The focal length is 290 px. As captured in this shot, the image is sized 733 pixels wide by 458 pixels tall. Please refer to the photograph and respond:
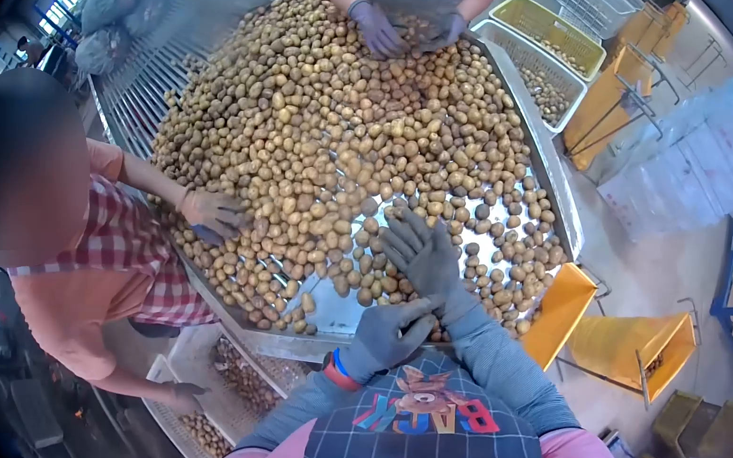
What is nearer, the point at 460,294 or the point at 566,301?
the point at 460,294

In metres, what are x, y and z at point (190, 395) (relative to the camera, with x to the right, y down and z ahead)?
(-0.454, 0.413, 0.545)

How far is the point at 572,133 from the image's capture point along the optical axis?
1.378 meters

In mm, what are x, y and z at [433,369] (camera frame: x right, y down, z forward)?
(95, 207, 383)

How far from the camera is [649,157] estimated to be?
2.932 ft

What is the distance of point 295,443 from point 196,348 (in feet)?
3.092

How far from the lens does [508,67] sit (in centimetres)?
61.8

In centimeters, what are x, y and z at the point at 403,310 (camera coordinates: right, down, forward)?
(4.5, 10.0, 34.6)

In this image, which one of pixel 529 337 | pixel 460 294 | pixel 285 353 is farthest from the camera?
pixel 529 337

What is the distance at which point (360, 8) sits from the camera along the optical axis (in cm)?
55.6

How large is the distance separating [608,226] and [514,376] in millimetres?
1685

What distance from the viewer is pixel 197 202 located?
58.1 centimetres

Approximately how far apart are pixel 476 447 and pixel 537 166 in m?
0.633

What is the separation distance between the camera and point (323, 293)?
0.638 metres

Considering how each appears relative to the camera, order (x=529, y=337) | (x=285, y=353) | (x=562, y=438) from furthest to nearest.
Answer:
(x=529, y=337)
(x=285, y=353)
(x=562, y=438)

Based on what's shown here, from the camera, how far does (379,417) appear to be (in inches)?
9.85

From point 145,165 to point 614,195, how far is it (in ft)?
7.040

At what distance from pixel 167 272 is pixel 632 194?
81.79 inches

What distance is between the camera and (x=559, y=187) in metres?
0.564

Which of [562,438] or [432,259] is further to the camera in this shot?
[432,259]

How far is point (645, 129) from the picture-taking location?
1.170 metres

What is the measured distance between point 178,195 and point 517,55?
1452mm

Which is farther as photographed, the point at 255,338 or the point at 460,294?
the point at 255,338
